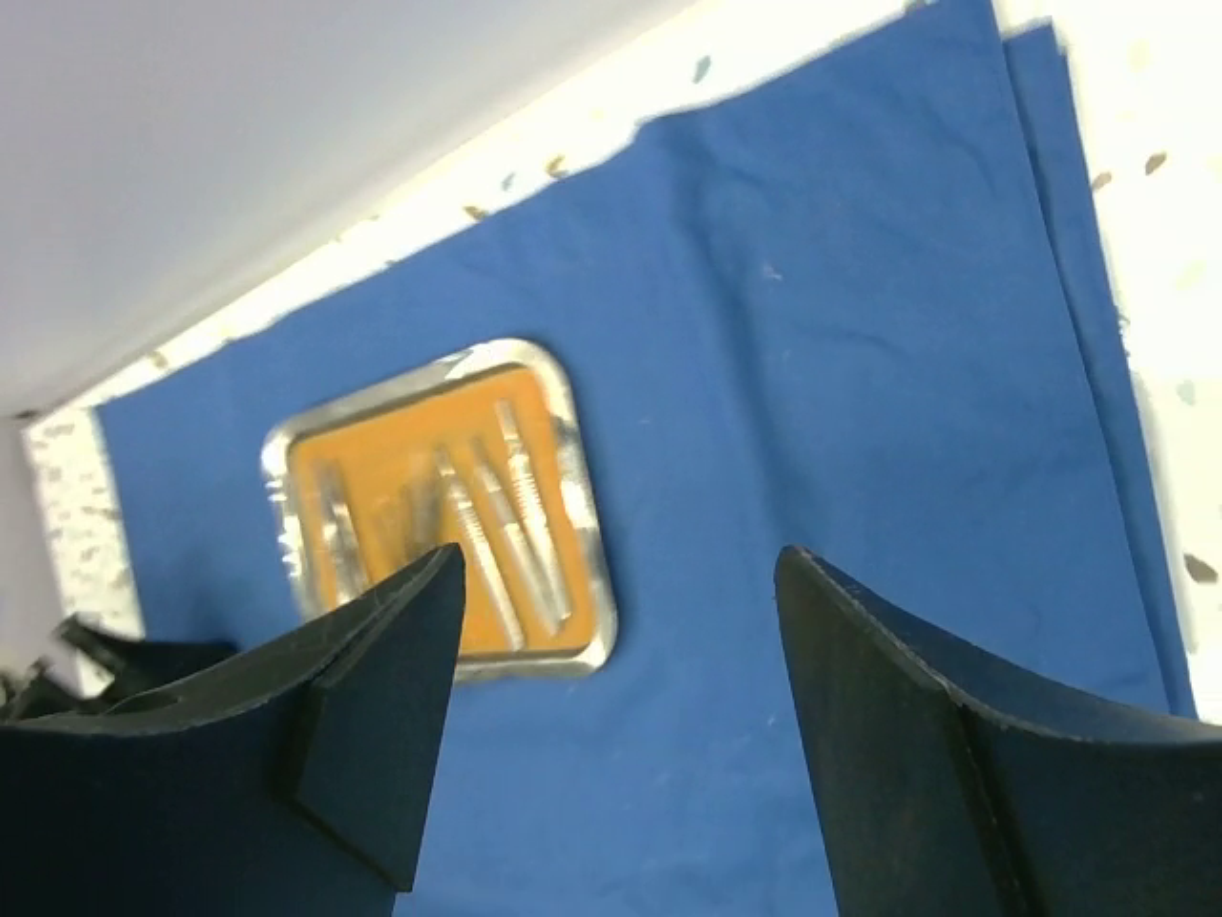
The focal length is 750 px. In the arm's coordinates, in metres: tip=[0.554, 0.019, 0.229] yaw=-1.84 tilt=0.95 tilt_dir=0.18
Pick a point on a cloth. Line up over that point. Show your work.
Cloth: pixel (799, 304)
Where the gripper would land: (867, 488)
Offset right in the image ≈ -0.030 m
Offset up in the image ≈ 0.080 m
Image right, in the arm's axes = (cos(yaw), sin(yaw)) = (cos(-1.84), sin(-1.84)) = (-0.266, -0.964)
Image up, in the arm's axes = (-sin(yaw), cos(yaw)) = (0.964, -0.266)
Move = offset right * image right + offset up * image up = -0.030 * (-0.266, -0.964) + 0.080 * (0.964, -0.266) = (0.085, 0.008) m
Goal = tip + move = (0.554, 0.019) + (0.085, 0.008) = (0.639, 0.027) m
Distance to move = sqrt(0.085^2 + 0.008^2) = 0.085 m
Lined up before moving (within 0.02 m)? 0.085 >= 0.02, so no
